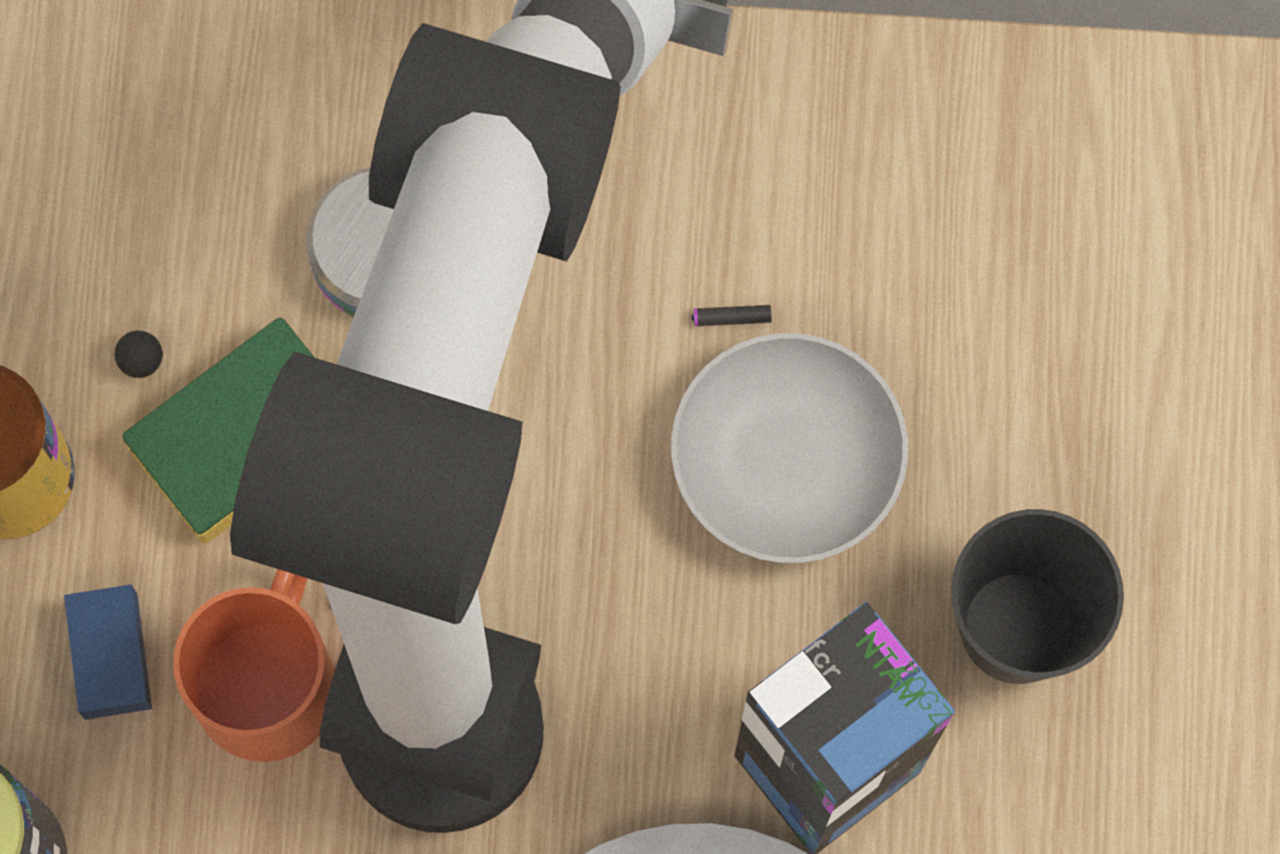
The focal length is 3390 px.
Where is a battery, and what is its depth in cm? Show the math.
Location: (732, 315)
Opposite edges: (691, 317), (771, 313)
Size in pixels = sqrt((771 - 691)**2 + (317 - 313)**2) = 80 px
True size ~ 4.5 cm
Distance from the camera = focal length * true size / size in pixels = 3390 * 4.5 / 80 = 190.7 cm
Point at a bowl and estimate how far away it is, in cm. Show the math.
Location: (789, 448)
Opposite edges: (672, 448), (907, 448)
Size in pixels = 907 - 672 = 235 px
True size ~ 13.0 cm
Distance from the camera = focal length * true size / size in pixels = 3390 * 13.0 / 235 = 187.5 cm
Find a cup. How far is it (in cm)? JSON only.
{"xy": [1036, 596], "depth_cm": 188.0}
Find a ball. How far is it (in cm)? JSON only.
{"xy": [138, 354], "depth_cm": 188.8}
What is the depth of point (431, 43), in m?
1.51
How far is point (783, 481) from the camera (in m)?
1.90
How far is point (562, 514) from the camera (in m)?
1.89
